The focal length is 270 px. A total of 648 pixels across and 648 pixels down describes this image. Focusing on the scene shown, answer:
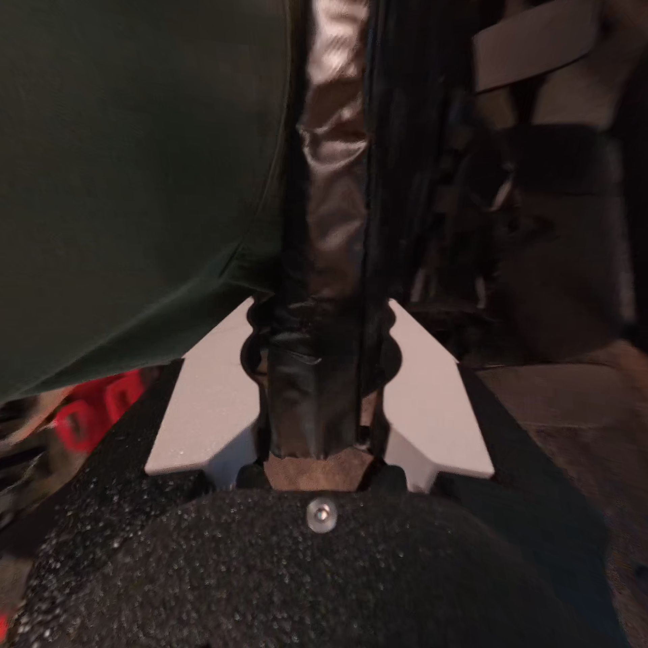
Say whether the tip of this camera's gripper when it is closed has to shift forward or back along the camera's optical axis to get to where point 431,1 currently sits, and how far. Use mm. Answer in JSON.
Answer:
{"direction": "forward", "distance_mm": 55}

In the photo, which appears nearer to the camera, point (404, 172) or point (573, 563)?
point (573, 563)

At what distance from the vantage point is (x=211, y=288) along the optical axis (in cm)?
18.0

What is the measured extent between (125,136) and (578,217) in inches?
29.24

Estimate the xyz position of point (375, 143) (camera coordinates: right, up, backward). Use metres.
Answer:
(0.033, 0.115, -0.174)

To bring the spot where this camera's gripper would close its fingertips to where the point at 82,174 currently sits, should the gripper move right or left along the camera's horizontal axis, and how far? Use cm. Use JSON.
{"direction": "left", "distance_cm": 9.7}

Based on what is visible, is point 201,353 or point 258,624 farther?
point 201,353

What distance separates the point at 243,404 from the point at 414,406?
4.7 cm

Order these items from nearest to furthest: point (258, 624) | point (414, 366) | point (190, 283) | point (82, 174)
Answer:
point (258, 624)
point (414, 366)
point (82, 174)
point (190, 283)

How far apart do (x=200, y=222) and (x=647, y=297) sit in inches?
26.24

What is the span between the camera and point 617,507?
0.914 metres

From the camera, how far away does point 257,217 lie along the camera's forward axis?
0.537 ft

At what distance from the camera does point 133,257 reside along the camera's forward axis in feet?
0.442

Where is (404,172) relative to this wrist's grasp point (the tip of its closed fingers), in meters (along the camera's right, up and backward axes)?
(0.068, 0.114, -0.079)

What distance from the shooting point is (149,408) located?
2.91 inches

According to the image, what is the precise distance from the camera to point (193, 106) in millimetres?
122

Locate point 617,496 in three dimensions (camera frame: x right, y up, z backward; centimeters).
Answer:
(98.7, -57.9, -91.3)

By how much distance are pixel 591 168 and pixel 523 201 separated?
119mm

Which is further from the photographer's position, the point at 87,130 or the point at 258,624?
the point at 87,130

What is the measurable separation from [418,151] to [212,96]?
18.2 cm

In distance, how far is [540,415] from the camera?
16.71 inches

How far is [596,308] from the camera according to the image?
21.10 inches

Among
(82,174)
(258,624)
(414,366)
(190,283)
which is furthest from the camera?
(190,283)

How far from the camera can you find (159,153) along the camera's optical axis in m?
0.121

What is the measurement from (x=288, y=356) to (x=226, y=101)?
12.8cm

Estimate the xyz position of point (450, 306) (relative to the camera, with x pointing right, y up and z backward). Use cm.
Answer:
(15.4, 2.1, -33.0)

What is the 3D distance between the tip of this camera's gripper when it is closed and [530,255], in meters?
0.617
